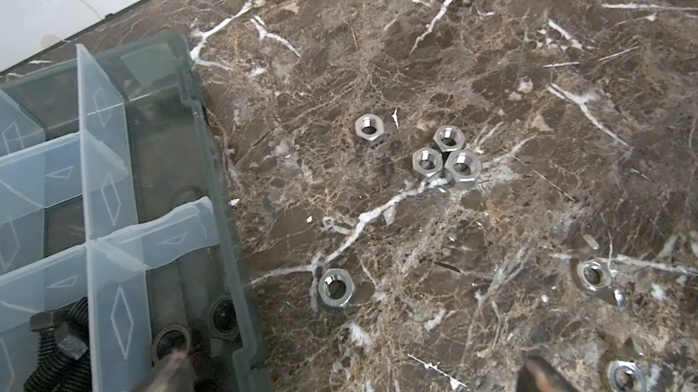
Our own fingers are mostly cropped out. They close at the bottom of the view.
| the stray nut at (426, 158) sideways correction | 5.4 cm right |
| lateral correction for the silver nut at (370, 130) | Right |
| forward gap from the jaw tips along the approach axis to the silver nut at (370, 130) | 21.0 cm |
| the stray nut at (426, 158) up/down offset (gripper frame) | 3.5 cm down |
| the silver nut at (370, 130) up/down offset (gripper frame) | 2.4 cm down |
